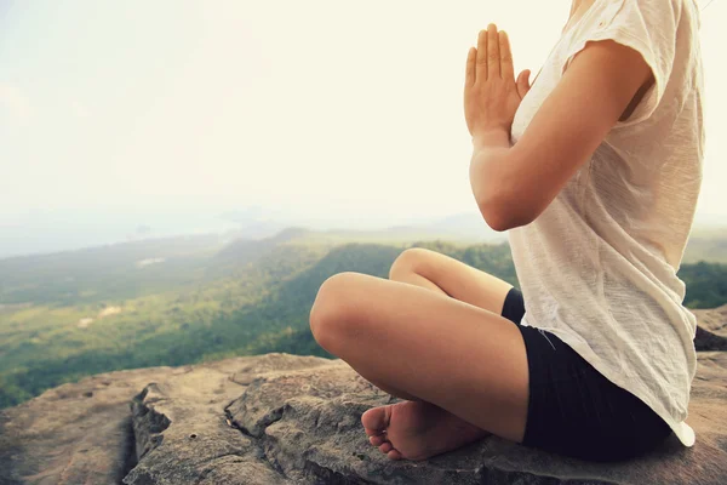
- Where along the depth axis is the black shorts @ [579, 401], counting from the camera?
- The black shorts @ [579, 401] sits about 0.794m away.
